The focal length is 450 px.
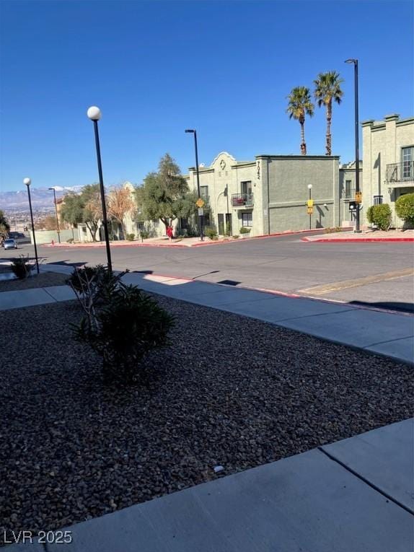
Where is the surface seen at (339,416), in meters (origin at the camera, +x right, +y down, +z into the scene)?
(1.13, 1.20, 3.85)

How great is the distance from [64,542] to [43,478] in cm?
66

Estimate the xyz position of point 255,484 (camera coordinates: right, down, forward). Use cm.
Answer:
(32, 135, 292)

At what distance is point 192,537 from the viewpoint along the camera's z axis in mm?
2456

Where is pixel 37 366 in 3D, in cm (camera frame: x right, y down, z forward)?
(-199, 107, 530)

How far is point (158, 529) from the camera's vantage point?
2520 mm

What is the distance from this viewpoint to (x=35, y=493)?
2894 millimetres

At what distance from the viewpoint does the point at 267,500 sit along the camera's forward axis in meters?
2.75

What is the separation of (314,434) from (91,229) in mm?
63380

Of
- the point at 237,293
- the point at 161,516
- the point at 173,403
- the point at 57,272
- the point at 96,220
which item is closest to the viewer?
the point at 161,516

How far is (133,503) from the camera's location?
2772 millimetres

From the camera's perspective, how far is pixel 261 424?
3.73 metres

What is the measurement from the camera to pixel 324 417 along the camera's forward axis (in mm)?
3845

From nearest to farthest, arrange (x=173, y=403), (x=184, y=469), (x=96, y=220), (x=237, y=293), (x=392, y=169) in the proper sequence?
(x=184, y=469)
(x=173, y=403)
(x=237, y=293)
(x=392, y=169)
(x=96, y=220)

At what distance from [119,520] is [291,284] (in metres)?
9.68

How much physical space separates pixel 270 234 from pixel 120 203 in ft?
71.5

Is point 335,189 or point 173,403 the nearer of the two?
point 173,403

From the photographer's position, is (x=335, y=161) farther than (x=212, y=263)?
Yes

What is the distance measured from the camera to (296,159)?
132 ft

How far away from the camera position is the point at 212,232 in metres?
38.5

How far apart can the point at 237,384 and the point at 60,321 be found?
4459 millimetres

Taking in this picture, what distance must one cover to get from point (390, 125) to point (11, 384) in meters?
30.9

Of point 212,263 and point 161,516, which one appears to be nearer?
point 161,516
